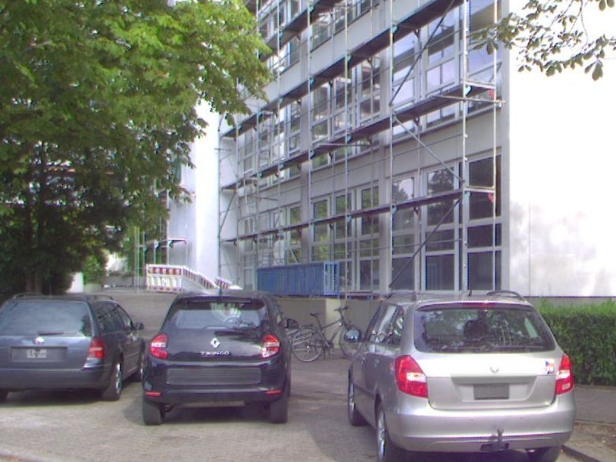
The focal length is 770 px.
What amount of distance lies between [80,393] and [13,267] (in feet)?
36.4

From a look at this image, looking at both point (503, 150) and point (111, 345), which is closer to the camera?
point (111, 345)

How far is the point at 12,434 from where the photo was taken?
8.70m

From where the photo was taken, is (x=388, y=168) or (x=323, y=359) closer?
(x=323, y=359)

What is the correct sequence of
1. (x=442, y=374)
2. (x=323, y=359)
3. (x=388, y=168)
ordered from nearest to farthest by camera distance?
1. (x=442, y=374)
2. (x=323, y=359)
3. (x=388, y=168)

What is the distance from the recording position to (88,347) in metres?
10.7

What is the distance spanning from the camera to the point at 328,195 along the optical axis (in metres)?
23.8

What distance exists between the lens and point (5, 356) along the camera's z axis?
1061 centimetres

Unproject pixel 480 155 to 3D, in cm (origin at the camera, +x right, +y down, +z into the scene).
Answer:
(367, -155, 1615)

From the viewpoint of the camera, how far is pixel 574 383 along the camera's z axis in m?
5.97

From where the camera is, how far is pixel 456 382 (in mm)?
5927

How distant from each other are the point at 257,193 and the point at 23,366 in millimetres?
19702

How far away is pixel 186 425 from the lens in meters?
9.16

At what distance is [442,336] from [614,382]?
6288 millimetres

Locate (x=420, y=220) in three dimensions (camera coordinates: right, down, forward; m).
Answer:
(2.65, -0.25, 18.05)

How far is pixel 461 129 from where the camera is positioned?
16.8 metres

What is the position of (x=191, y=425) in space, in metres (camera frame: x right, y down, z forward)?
(-1.31, 2.16, 9.15)

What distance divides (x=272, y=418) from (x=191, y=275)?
20.0 meters

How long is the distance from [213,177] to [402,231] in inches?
551

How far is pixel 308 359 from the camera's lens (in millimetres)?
16235

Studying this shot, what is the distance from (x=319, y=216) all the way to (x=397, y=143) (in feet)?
20.2

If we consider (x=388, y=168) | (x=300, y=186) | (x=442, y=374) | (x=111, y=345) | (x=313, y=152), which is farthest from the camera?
(x=300, y=186)

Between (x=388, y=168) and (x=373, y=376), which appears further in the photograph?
(x=388, y=168)
